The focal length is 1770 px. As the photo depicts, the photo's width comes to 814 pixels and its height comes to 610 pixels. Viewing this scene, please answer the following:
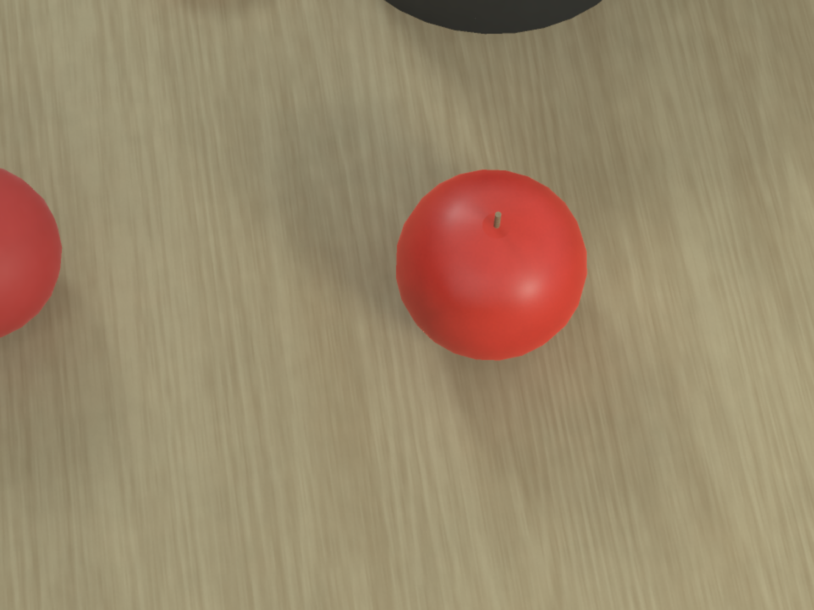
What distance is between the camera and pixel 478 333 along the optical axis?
0.72 meters

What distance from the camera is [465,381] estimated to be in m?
0.77

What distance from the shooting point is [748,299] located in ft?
2.59

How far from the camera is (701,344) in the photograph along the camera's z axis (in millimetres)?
779

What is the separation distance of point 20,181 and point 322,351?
14.8 cm

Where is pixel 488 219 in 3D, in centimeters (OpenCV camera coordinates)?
(3.3, -3.5, 71.9)

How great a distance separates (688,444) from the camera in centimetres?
76.0

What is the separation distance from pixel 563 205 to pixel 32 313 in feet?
0.75

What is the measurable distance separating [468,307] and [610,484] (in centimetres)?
10.3

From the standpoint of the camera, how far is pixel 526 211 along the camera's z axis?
723mm

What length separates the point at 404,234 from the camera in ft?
2.43

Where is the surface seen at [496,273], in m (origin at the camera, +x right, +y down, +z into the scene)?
(0.036, -0.013, 0.713)

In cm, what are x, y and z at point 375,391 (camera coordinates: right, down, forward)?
(-1.4, 3.8, 76.8)

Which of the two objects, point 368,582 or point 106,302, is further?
point 106,302

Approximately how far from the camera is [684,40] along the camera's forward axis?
0.84 m

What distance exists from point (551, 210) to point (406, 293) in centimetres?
6.9

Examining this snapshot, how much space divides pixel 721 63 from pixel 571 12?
0.245 ft

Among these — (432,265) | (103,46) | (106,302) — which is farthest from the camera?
(103,46)

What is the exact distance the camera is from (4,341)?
0.77 m

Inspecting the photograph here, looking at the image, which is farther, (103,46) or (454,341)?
(103,46)

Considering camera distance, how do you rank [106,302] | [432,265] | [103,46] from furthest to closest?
[103,46] > [106,302] > [432,265]

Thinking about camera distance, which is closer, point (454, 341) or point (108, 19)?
point (454, 341)

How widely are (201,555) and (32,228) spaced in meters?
0.15
